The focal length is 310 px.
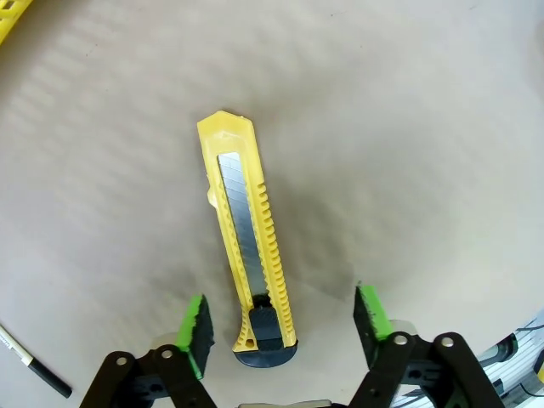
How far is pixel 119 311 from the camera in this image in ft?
0.554

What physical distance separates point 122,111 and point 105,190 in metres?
0.041

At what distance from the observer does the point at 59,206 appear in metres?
0.143

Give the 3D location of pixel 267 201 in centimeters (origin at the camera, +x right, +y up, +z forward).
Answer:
(-0.1, 0.2, 13.9)

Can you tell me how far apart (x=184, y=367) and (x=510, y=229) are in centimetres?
18.4

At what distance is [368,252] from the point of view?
0.489ft

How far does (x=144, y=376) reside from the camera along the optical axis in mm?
85

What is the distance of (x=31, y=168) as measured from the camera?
0.135m

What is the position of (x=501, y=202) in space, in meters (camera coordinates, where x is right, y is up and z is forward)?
(0.128, 0.002, 0.138)

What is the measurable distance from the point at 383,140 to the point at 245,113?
6.2 cm

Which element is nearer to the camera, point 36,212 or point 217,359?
point 36,212

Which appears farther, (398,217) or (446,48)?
(398,217)

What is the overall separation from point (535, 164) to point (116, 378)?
0.732 ft

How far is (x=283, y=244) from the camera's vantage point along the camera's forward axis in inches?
5.83

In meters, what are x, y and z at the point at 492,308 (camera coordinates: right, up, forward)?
(0.155, -0.071, 0.167)

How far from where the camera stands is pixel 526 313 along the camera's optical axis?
17.1cm

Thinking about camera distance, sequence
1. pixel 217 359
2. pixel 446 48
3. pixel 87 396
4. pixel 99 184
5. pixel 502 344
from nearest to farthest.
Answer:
1. pixel 87 396
2. pixel 446 48
3. pixel 99 184
4. pixel 217 359
5. pixel 502 344

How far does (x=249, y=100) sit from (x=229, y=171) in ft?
0.102

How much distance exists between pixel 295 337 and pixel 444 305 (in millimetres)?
96

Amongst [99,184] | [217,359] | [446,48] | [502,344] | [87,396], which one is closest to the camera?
[87,396]

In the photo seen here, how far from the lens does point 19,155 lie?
0.132 metres

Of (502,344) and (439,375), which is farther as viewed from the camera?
(502,344)

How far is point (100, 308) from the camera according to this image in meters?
0.169
